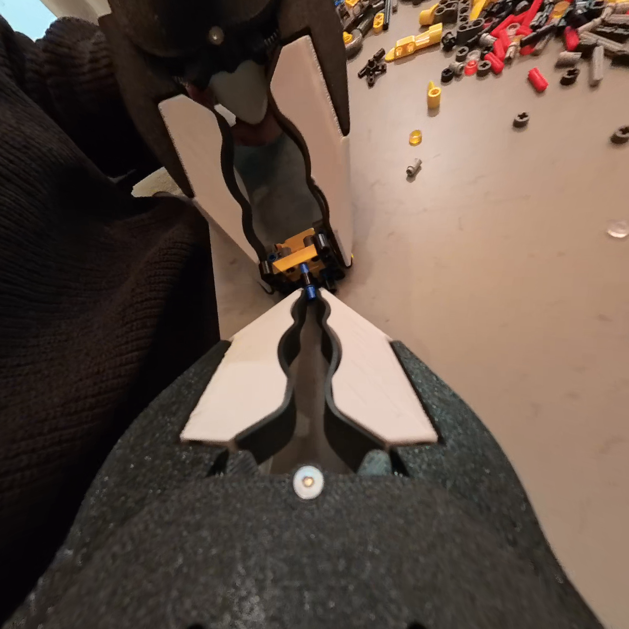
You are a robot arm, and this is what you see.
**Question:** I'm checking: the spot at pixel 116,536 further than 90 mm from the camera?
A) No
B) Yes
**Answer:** A

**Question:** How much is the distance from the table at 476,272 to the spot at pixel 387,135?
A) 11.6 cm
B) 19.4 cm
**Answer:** A

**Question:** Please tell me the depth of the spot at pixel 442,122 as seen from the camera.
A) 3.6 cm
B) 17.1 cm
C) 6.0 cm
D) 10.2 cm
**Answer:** B

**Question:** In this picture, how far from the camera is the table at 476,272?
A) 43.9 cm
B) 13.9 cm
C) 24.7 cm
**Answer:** B

